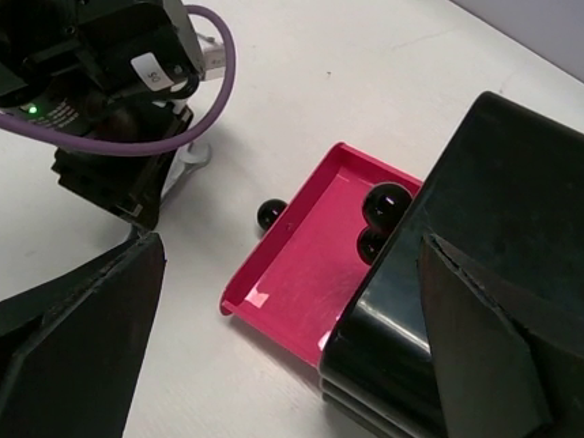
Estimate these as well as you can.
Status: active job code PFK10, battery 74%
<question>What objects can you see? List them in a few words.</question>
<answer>Open drawer, black box, black balls, wrench, cable, gripper fingers</answer>
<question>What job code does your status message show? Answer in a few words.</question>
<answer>Job code PFK10</answer>
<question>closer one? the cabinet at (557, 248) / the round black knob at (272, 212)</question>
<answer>The cabinet.</answer>
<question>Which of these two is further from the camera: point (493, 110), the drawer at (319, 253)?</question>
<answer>The drawer at (319, 253).</answer>
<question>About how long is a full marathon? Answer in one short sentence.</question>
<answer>A full marathon is about 42.2 kilometres long.</answer>
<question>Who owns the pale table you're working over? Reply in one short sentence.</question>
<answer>I can't tell from the photo who owns the table.</answer>
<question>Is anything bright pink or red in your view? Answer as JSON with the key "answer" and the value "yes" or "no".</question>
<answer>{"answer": "yes"}</answer>
